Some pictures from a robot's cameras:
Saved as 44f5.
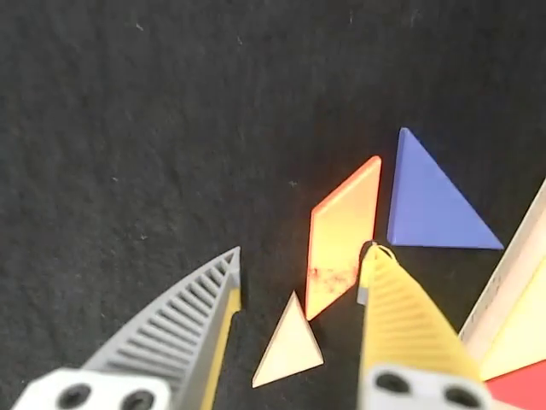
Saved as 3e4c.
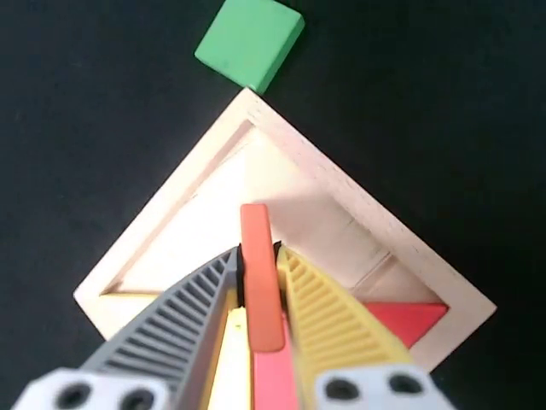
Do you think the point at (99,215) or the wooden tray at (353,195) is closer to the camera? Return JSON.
{"answer": "wooden tray at (353,195)"}
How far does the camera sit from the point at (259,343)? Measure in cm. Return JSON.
{"answer_cm": 11.0}
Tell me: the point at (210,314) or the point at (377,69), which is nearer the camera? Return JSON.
{"answer": "point at (210,314)"}
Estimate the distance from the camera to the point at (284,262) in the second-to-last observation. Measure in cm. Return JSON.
{"answer_cm": 16.9}
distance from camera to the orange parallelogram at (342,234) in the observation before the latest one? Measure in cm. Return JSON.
{"answer_cm": 16.3}
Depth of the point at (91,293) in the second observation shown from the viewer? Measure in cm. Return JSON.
{"answer_cm": 17.1}
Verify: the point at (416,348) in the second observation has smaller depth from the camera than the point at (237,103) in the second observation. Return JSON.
{"answer": true}
